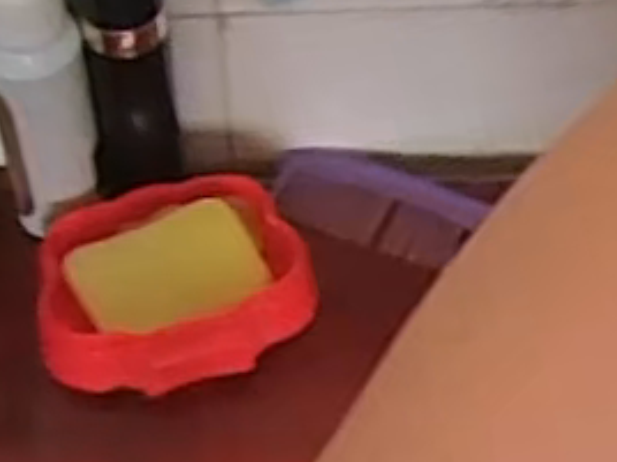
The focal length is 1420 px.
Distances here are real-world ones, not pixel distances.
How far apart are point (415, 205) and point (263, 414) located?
0.401ft

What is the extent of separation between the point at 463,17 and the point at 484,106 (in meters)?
0.059

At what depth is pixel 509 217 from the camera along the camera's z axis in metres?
0.320

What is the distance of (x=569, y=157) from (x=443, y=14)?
314 millimetres

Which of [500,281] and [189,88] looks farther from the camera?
[189,88]

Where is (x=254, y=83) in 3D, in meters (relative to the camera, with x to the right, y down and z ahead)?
(-0.025, -0.068, 0.655)

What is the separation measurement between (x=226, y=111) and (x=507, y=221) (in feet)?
1.187

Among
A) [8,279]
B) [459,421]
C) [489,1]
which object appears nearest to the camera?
[459,421]

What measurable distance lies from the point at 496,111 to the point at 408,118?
0.135ft

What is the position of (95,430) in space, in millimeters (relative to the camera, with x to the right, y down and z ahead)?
(-94, 89, 630)

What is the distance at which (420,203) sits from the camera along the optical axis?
0.671 metres

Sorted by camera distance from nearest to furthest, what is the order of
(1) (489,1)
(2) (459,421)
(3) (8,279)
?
(2) (459,421) < (1) (489,1) < (3) (8,279)

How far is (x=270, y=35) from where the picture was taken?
63.0cm

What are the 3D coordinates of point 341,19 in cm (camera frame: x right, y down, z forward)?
(1.5, -9.3, 62.2)

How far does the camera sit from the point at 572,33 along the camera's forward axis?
0.635 meters

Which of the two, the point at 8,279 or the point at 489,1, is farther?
the point at 8,279

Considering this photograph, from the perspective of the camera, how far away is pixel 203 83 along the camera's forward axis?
0.653 metres

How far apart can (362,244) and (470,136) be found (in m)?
0.080

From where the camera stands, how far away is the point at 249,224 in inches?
25.19

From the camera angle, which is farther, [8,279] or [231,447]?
[8,279]

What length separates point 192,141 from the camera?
705 mm

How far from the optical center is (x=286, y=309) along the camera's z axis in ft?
2.019

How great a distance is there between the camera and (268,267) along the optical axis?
0.630 meters
